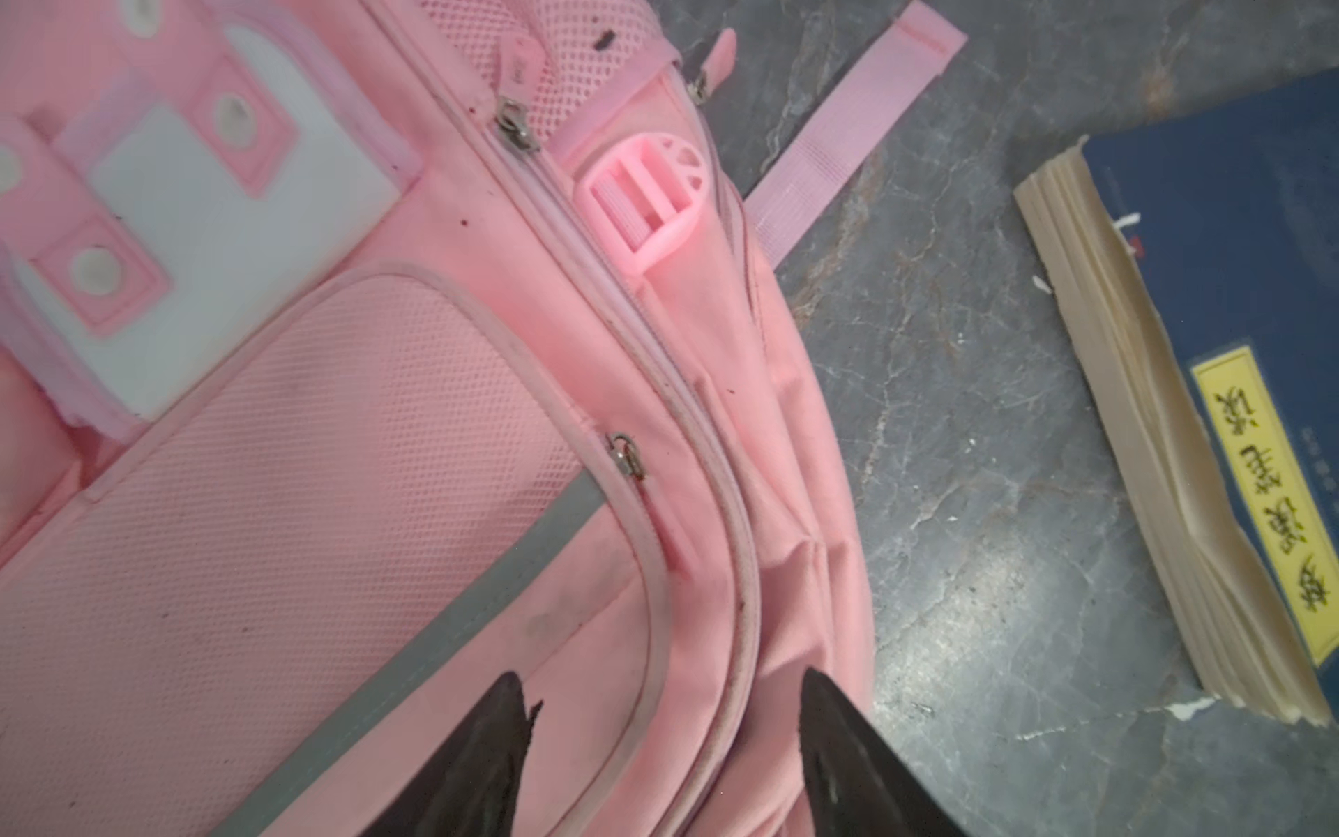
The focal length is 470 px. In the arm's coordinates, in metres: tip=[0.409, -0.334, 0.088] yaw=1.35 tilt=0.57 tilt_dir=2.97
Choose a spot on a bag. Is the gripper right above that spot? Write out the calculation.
Bag: at (363, 471)
Spot straight below the gripper: (663, 667)
Offset right in the image ≈ -0.078 m
Offset up in the image ≈ 0.043 m
Image right, in the arm's axes = (cos(yaw), sin(yaw)) = (cos(1.35), sin(1.35)) = (0.219, 0.976)
Image up, in the arm's axes = (-sin(yaw), cos(yaw)) = (-0.976, 0.219)
Move = offset right * image right + offset up * image up = -0.078 * (0.219, 0.976) + 0.043 * (-0.976, 0.219) = (-0.059, -0.067) m
Goal = tip + move = (0.409, -0.334) + (-0.059, -0.067) = (0.350, -0.401) m
Distance to move = sqrt((-0.059)^2 + (-0.067)^2) = 0.089 m
Lined up (within 0.02 m)? 0.089 >= 0.02, so no
